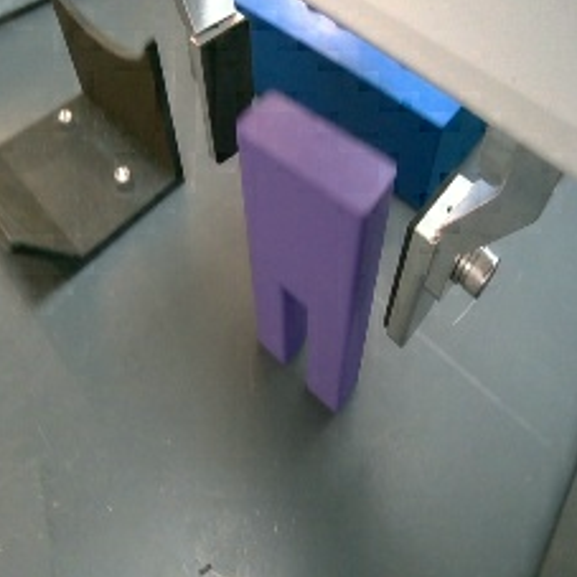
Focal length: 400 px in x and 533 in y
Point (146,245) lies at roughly 25 centimetres from the camera.
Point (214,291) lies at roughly 23 centimetres from the camera.
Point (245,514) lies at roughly 17 centimetres from the camera.
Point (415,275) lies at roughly 12 centimetres from the camera.
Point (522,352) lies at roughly 21 centimetres from the camera.
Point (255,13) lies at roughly 28 centimetres from the camera.
